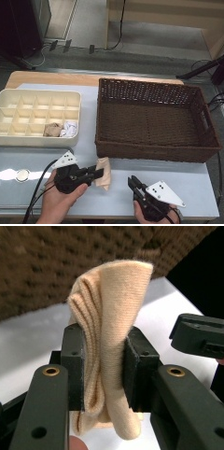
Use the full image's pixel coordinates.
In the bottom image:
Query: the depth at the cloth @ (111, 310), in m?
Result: 0.092 m
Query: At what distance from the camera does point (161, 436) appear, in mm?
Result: 73 mm
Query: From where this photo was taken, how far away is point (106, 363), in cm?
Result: 9.8 cm
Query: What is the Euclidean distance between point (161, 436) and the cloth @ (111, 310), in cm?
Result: 5.3 cm
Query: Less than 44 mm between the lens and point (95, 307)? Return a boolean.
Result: false
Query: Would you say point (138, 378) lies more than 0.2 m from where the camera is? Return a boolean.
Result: false
